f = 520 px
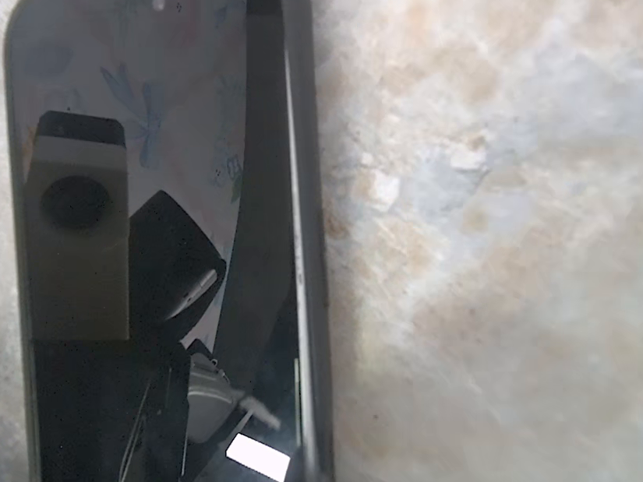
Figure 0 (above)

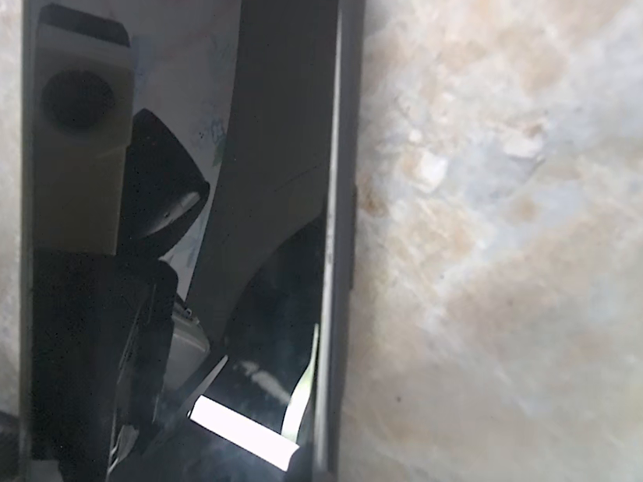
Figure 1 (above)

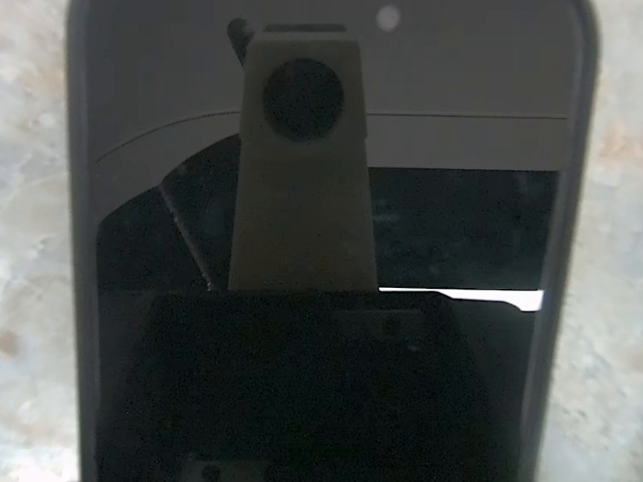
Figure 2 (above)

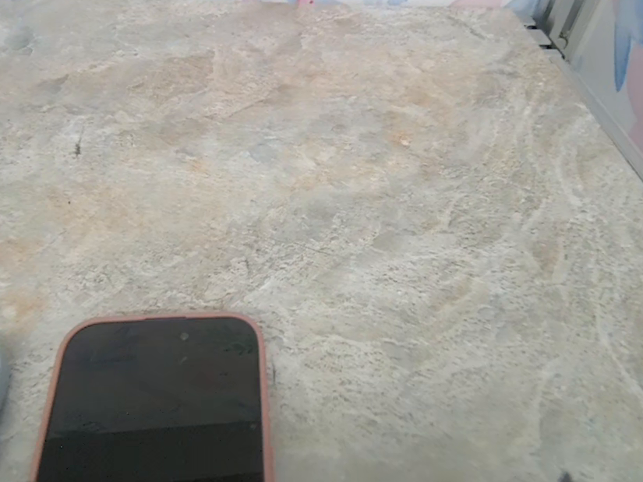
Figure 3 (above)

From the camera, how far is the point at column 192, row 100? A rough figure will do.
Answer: 302 millimetres.
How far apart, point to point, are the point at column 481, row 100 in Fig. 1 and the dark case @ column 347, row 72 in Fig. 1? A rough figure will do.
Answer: 24 millimetres.
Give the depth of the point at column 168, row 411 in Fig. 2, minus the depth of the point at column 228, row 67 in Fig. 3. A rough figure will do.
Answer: -244 millimetres.
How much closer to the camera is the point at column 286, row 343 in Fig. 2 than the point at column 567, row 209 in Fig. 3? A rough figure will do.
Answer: 197 millimetres.
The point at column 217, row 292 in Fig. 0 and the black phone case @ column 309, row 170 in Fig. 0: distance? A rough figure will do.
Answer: 30 millimetres.
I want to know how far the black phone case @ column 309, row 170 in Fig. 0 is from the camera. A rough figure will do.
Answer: 100 millimetres.
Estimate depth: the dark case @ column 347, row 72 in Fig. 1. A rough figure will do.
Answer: 94 millimetres.
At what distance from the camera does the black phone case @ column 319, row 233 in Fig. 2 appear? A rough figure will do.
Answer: 79 millimetres.
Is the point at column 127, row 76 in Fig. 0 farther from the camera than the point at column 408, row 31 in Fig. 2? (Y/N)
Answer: Y.
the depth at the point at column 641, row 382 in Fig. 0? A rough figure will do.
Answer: 91 millimetres.
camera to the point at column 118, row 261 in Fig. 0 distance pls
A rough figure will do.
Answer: 115 millimetres.
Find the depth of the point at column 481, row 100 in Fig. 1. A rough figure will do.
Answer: 94 millimetres.
